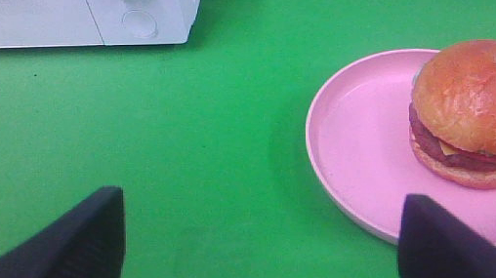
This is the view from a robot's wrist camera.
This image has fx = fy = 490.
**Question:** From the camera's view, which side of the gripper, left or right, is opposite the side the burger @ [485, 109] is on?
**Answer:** Left.

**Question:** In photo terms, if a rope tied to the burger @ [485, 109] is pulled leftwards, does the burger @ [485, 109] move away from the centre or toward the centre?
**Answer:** Toward the centre.

